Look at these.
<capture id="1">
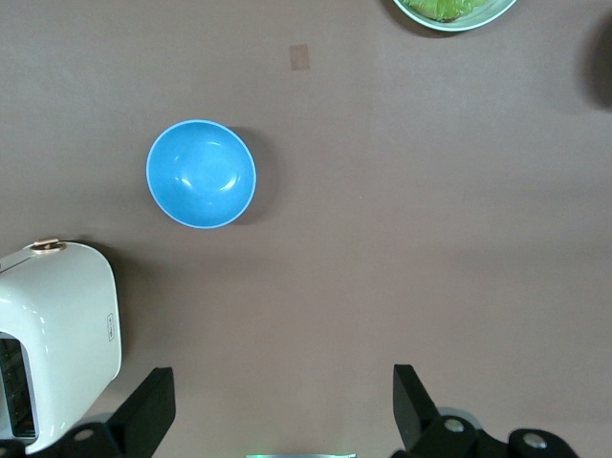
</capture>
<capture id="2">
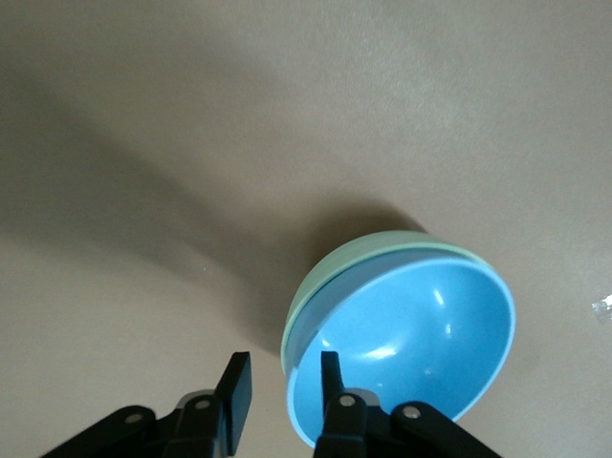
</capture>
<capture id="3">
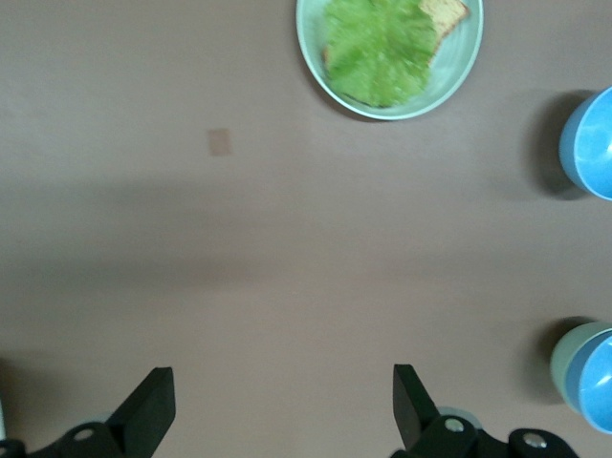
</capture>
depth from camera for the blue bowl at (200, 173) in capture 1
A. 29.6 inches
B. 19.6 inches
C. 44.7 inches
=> B. 19.6 inches
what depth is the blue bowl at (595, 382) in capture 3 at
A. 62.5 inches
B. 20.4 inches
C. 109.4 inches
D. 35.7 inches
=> B. 20.4 inches
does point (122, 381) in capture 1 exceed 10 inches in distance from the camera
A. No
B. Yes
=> B. Yes
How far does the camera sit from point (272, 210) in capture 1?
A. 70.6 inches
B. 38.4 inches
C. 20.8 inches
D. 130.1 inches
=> C. 20.8 inches
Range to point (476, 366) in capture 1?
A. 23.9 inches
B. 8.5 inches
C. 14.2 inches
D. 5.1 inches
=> A. 23.9 inches
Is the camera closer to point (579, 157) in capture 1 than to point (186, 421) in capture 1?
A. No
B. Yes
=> B. Yes
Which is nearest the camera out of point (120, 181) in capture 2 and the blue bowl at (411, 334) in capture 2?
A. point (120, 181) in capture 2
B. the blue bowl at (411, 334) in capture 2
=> A. point (120, 181) in capture 2
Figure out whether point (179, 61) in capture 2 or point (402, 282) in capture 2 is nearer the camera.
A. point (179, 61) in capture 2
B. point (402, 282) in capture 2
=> A. point (179, 61) in capture 2
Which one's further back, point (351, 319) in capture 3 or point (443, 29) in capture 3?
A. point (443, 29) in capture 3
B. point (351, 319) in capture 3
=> B. point (351, 319) in capture 3
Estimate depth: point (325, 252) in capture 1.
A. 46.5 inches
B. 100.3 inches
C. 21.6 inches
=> C. 21.6 inches
